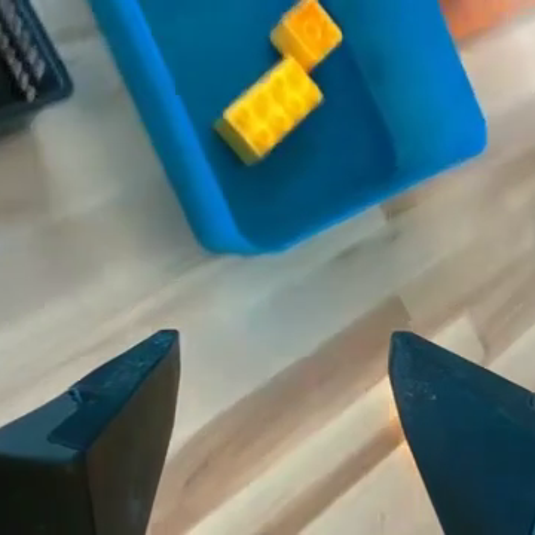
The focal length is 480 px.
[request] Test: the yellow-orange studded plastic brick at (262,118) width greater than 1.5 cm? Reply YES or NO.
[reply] YES
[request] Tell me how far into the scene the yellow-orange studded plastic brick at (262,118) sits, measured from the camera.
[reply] 28.0 cm
